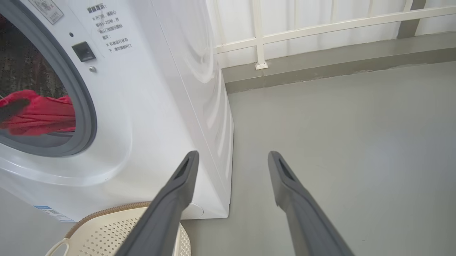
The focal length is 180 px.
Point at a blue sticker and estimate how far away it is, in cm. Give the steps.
Pixel: (48, 210)
Endpoints: (38, 205), (70, 222)
Apparent size = sqrt((70 - 38)**2 + (222 - 205)**2) = 36 px
Physical size ~ 11.2 cm
Distance = focal length * physical size / apparent size = 180 * 11.2 / 36 = 56.0 cm
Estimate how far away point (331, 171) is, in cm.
55.1
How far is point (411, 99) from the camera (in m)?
0.711
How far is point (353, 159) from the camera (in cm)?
56.3
